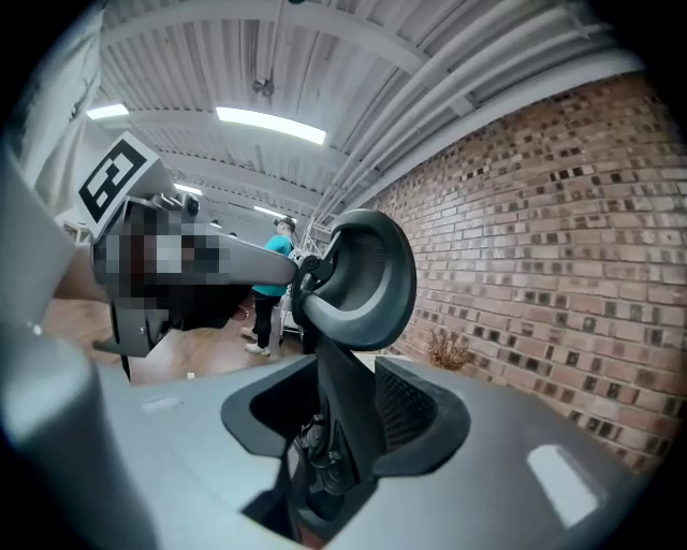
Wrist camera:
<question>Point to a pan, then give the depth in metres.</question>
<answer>No pan in this image.</answer>
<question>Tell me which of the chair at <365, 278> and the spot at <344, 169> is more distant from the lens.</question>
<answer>The spot at <344, 169>.</answer>
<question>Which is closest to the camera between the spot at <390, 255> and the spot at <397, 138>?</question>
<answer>The spot at <390, 255>.</answer>
